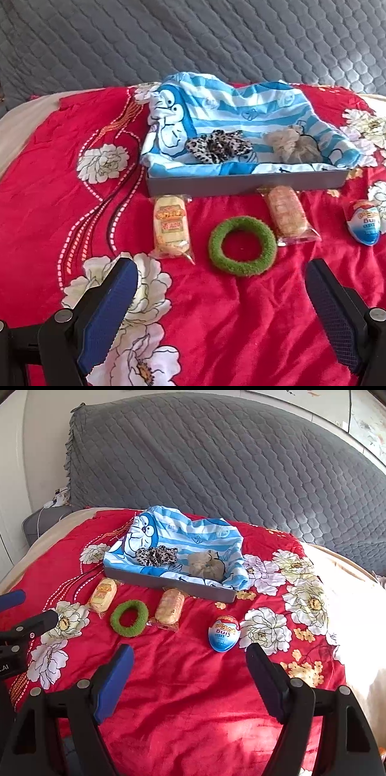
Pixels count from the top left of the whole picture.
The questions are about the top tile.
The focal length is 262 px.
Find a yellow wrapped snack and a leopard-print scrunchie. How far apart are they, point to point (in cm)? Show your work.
Yellow wrapped snack: at (171, 228), depth ≈ 29.8 cm
Leopard-print scrunchie: at (218, 147), depth ≈ 39.2 cm
Difference in the image plane ≈ 12.1 cm
Depth difference = 39.2 − 29.8 = 9.4 cm
Straight-line distance = √(difference in the image plane² + depth difference²) = √(12.1² + 9.4²) = 15.3 cm
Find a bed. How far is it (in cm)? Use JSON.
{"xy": [228, 325], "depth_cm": 23.9}
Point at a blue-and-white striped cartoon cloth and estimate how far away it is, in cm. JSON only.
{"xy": [228, 104], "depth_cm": 49.6}
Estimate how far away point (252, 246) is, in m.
0.307
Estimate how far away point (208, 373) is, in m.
0.199
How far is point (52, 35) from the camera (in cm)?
51.7
